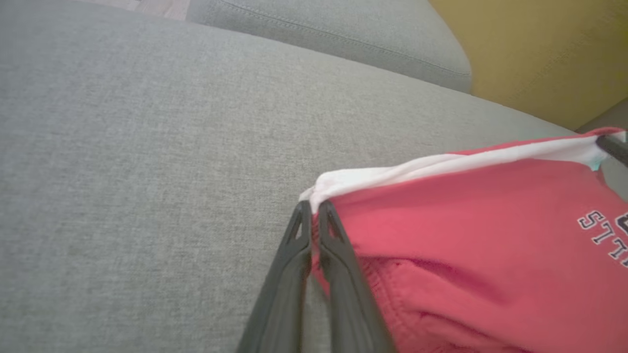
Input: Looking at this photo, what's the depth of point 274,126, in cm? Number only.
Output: 16.4
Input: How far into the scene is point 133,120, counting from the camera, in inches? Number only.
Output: 5.3
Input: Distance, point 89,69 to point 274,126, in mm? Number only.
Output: 126
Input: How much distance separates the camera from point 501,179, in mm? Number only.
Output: 170
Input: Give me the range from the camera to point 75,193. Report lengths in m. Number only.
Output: 0.106
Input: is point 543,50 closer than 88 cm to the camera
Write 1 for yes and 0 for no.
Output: 1
